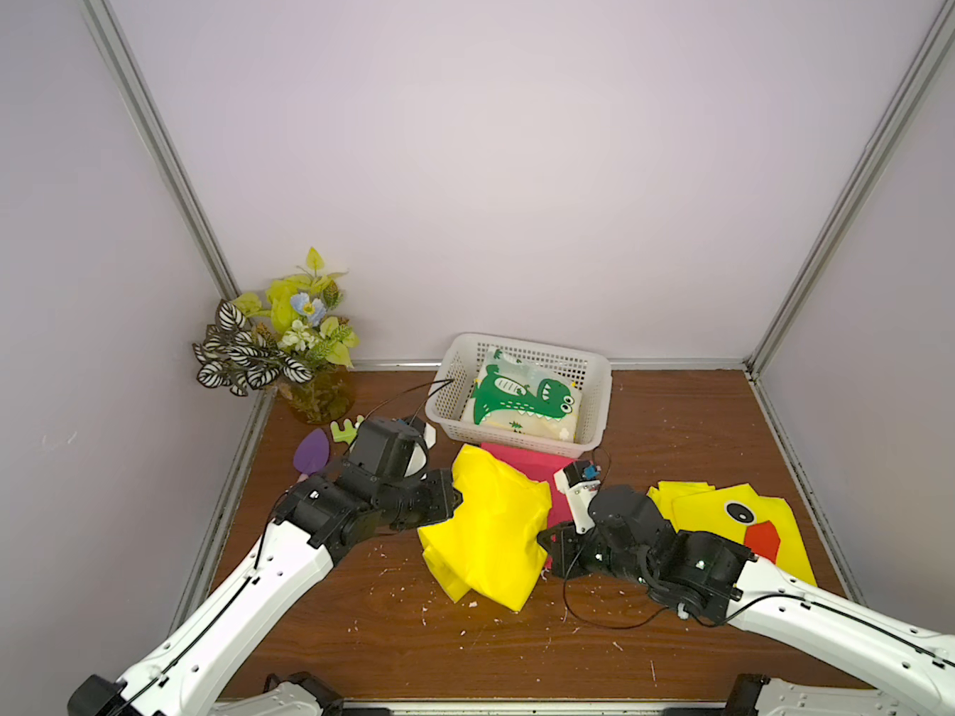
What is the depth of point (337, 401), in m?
1.157
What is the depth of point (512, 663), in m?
0.820
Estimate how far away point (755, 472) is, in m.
1.044
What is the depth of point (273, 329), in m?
1.001
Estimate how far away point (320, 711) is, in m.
0.641
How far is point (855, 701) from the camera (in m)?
0.540
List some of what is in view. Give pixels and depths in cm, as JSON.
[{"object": "dinosaur print folded raincoat", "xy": [517, 393], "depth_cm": 108.4}, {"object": "artificial plant in vase", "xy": [297, 338], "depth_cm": 96.2}]
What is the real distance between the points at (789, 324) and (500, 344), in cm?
63.6
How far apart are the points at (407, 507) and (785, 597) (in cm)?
40.6
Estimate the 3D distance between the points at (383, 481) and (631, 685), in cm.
53.7
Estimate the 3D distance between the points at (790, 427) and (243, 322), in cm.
118.2
